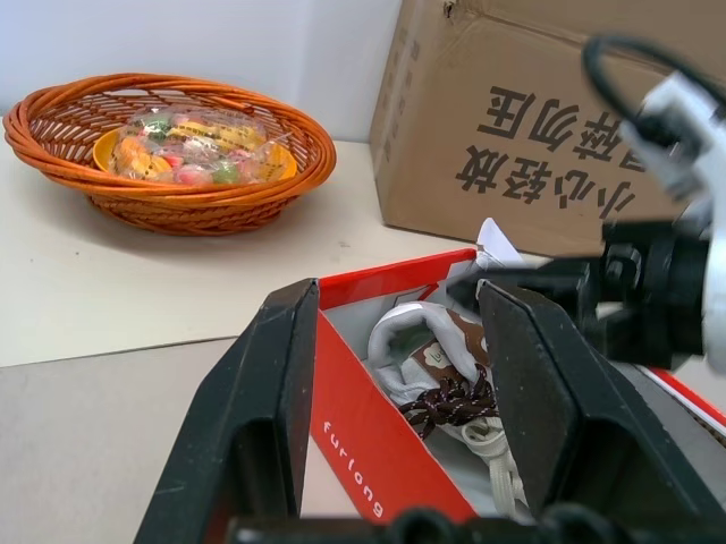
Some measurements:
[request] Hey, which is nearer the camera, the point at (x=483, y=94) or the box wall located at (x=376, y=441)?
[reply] The box wall located at (x=376, y=441).
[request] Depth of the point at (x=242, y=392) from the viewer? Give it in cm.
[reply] Roughly 6.3 cm.
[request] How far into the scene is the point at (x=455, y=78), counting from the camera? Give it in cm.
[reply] Roughly 40.6 cm.
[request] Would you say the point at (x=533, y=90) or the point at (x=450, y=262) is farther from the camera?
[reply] The point at (x=533, y=90).
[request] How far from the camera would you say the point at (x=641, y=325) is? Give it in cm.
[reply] Roughly 18.0 cm.
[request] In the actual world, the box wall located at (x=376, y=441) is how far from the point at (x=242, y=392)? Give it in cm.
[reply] Roughly 15.7 cm.
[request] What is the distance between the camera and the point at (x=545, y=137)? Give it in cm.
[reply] Roughly 44.1 cm.
